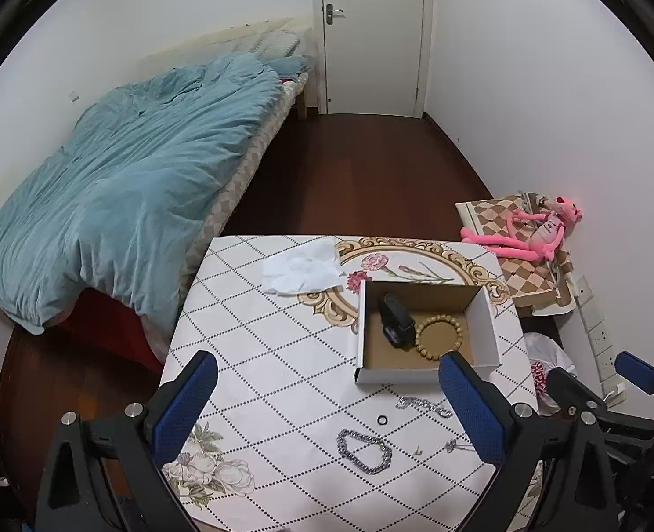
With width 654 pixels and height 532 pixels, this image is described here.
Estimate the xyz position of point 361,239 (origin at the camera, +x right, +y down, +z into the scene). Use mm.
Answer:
(62, -48, 486)

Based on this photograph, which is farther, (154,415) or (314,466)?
(314,466)

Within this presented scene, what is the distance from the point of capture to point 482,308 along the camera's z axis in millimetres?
324

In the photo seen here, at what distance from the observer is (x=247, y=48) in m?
1.49

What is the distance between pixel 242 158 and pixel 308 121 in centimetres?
160.0

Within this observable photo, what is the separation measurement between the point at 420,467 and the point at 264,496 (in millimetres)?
192

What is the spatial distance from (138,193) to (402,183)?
1295 millimetres

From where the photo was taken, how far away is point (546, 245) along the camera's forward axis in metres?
0.62

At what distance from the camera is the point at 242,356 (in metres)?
0.35

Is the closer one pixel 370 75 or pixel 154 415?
pixel 154 415

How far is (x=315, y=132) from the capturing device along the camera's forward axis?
184.0 centimetres

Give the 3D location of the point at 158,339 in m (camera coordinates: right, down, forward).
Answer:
(-0.314, 0.134, 0.417)

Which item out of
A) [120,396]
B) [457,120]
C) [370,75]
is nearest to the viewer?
[120,396]

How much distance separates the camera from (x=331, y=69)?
177.2 centimetres

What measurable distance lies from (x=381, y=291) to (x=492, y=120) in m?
1.33

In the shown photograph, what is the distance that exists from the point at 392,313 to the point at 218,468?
0.994 ft

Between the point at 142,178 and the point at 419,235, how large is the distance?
104.6 centimetres

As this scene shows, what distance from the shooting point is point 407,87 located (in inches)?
73.02

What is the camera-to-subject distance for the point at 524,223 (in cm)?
81.3

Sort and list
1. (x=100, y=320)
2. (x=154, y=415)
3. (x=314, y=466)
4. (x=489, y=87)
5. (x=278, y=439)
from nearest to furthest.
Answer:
(x=154, y=415), (x=314, y=466), (x=278, y=439), (x=100, y=320), (x=489, y=87)

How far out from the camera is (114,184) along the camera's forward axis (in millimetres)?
365

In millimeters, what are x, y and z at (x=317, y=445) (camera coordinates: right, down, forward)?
(-12, 215, 272)

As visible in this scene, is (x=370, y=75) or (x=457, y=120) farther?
(x=370, y=75)
